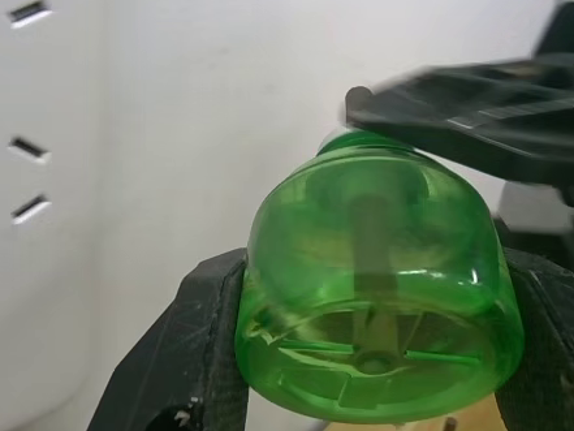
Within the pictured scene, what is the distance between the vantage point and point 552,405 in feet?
0.21

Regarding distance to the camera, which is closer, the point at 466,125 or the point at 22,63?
the point at 466,125

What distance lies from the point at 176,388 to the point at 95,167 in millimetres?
86

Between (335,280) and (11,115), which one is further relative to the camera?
(11,115)

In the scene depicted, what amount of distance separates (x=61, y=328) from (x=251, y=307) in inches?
3.41

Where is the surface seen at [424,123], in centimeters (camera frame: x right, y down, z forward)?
(2.1, -1.5, 8.0)

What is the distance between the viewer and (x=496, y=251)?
74mm

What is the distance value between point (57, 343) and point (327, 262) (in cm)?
9.9

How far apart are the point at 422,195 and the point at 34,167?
8.9cm

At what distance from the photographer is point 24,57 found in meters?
0.11

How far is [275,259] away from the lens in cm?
7.4

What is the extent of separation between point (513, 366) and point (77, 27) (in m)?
0.11

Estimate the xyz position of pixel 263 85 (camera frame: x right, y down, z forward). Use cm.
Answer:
(-1.0, -5.4, 21.5)

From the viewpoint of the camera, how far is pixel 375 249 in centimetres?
6.9

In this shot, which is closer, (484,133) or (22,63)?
(484,133)

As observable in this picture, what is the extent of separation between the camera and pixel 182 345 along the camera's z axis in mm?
67

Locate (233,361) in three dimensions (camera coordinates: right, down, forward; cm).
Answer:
(-0.8, 2.1, 7.4)

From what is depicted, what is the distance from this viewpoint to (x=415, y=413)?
0.08 metres

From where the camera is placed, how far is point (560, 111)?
0.258 feet

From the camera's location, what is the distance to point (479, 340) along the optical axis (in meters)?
0.07

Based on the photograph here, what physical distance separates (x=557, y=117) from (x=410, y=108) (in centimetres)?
2.3
